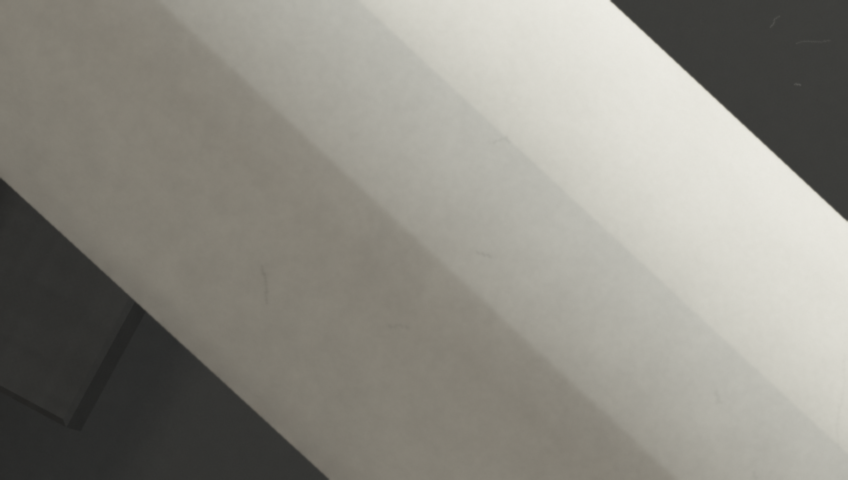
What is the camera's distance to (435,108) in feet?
0.957

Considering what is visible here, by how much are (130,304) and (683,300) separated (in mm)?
505

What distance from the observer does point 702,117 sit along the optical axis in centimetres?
31.1

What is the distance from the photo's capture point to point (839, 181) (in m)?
1.428

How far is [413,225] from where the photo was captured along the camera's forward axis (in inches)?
11.45

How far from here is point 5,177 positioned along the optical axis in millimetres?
322

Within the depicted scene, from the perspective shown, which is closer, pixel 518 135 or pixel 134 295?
pixel 518 135

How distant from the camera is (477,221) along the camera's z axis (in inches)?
11.48

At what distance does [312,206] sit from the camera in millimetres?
293

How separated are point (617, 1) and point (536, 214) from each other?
46.08 inches

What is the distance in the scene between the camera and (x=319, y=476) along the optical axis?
1.416m

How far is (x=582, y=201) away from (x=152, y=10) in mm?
59

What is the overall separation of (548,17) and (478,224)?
3.0 centimetres

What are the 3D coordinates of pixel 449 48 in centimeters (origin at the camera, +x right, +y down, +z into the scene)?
(0.3, -2.4, 29.4)

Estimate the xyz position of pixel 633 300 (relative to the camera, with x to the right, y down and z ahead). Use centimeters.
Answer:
(2.6, 0.8, 29.3)

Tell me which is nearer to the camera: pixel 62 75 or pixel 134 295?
pixel 62 75

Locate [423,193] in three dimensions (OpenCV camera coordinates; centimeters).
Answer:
(0.0, -0.6, 29.1)

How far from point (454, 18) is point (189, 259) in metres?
0.047

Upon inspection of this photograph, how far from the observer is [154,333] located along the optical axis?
1.432 meters
